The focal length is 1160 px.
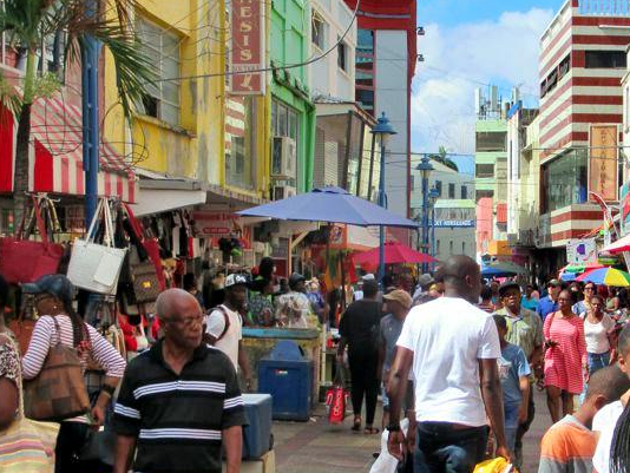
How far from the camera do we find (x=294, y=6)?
30.0 m

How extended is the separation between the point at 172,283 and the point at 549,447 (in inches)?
411

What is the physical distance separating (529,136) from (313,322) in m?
61.0

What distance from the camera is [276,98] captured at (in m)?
27.3

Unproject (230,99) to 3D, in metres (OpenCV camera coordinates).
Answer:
(-1.62, -2.64, 22.57)

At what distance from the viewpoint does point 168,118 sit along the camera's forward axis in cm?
1989

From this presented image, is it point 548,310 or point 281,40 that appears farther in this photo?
point 281,40

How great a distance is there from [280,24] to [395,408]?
2229cm

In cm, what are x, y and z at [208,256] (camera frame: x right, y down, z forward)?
(-185, 35, 2020)

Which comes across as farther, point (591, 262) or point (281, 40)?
point (591, 262)

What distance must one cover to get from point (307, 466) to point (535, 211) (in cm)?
5965

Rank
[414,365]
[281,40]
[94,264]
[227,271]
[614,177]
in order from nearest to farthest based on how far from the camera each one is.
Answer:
[414,365]
[94,264]
[227,271]
[281,40]
[614,177]

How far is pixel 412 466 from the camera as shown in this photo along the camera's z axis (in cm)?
881

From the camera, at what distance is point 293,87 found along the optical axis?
28.7 m

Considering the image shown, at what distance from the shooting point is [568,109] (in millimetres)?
59842

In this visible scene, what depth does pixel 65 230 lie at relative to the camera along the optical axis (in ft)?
35.9

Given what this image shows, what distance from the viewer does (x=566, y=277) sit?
38.9 meters

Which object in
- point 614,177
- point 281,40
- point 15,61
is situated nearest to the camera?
point 15,61

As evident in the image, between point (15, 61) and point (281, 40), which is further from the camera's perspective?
point (281, 40)

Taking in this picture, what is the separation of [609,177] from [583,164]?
33.0 ft

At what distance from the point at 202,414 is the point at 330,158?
94.7 feet

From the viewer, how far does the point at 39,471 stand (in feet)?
17.1

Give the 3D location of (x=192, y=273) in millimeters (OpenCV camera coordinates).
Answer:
(-1968, 592, 18841)
